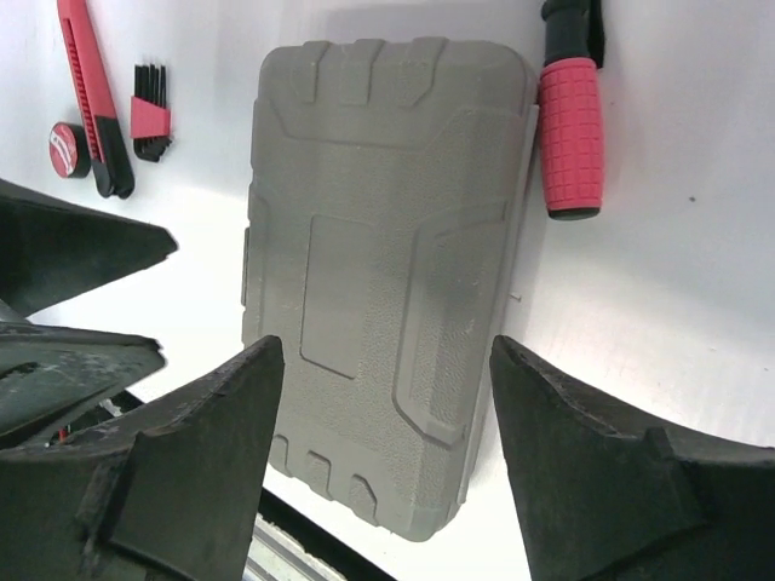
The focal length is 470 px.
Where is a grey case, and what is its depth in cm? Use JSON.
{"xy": [391, 148], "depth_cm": 17.5}
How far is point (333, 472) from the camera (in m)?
0.21
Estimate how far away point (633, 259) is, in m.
0.18
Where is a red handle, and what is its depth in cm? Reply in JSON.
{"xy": [572, 118], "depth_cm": 16.5}
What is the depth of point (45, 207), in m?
0.19
